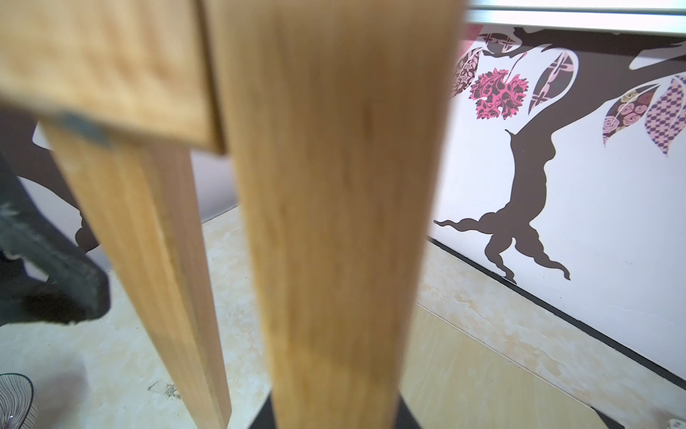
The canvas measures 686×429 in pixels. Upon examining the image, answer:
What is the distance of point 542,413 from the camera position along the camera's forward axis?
33.0cm

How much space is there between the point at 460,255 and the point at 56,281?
630 mm

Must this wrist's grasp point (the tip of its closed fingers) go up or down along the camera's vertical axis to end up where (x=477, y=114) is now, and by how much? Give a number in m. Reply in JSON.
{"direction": "up", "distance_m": 0.214}

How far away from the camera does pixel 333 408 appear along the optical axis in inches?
2.32

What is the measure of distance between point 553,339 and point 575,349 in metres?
0.031

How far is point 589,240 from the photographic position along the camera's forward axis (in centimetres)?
41.6

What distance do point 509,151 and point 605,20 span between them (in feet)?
0.635

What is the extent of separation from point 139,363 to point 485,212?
0.667 meters

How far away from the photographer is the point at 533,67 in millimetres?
379

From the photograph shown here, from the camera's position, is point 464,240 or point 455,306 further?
point 464,240

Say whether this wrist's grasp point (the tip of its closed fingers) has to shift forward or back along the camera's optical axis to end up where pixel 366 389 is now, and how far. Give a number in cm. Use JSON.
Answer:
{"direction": "back", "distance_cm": 3.7}

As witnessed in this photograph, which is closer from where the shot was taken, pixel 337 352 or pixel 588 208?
pixel 337 352

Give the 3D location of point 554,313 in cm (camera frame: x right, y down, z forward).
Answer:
(42.7, 19.4, 46.5)

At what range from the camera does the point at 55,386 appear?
33.5 cm

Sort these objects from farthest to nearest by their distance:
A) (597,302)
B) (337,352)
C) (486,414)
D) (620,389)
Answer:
(597,302)
(620,389)
(486,414)
(337,352)

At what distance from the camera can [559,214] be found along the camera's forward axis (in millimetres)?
432

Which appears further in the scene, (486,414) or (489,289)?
(489,289)

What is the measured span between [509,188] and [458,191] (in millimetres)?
92

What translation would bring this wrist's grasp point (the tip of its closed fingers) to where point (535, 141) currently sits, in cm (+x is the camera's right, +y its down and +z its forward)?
(34.8, -15.5, 31.9)

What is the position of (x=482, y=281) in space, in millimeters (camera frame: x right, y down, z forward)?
(305, 144, 494)

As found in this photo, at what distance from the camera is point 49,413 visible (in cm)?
31.4

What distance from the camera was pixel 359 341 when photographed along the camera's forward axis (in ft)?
0.180

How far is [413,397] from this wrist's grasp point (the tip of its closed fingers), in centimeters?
33.4

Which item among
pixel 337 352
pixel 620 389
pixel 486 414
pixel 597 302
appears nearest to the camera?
pixel 337 352

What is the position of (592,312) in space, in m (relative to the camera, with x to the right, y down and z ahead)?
(0.478, 0.184, 0.443)

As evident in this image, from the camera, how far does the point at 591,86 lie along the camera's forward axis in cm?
34.7
